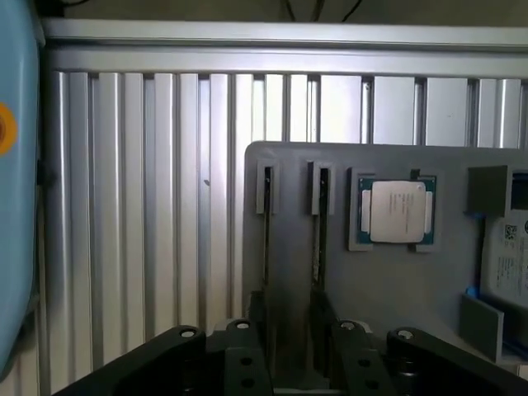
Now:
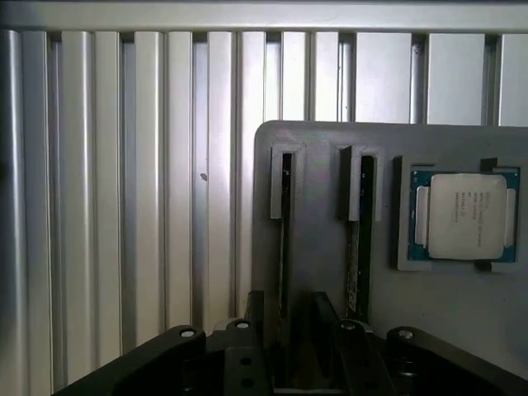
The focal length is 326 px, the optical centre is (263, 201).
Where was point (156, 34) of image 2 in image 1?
[170, 75]
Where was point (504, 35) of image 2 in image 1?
[428, 78]
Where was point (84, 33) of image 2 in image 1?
[116, 74]
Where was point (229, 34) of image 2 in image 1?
[226, 75]
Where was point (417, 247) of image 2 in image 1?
[363, 233]
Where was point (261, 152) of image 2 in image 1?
[250, 165]
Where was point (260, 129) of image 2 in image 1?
[248, 148]
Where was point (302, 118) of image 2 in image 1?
[280, 138]
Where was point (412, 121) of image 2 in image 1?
[362, 141]
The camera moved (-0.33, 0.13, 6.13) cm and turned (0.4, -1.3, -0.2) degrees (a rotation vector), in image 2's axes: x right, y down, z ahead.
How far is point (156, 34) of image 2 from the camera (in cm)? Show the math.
Match in image 1: (170, 75)
Lens distortion: small
Corrected for the turn = (170, 75) rotated by (-0.4, 1.3, 0.2) degrees = (179, 78)
Shift in y = 78 - 34 = 44 px
Pixels from centre = 78 - 201 = -123 px
Depth = (focal length * move down - pixels from centre * move ahead) / shift = (326 * 0.13 - (-123) * 6.13) / 44 = (42.38 - (-753.99)) / 44 = 796.37 / 44 = 18.1 cm
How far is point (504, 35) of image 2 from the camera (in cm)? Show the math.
Match in image 1: (428, 78)
Lens distortion: small
Corrected for the turn = (428, 78) rotated by (-0.4, 1.3, 0.2) degrees = (437, 80)
Shift in x = 437 - 504 = -67 px
Pixels from centre = 437 - 263 = 174 px
Depth = (focal length * move right - pixels from centre * move ahead) / shift = (326 * (-0.33) - 174 * 6.13) / (-67) = (-107.58 - 1066.62) / (-67) = -1174.2 / (-67) = 17.5 cm
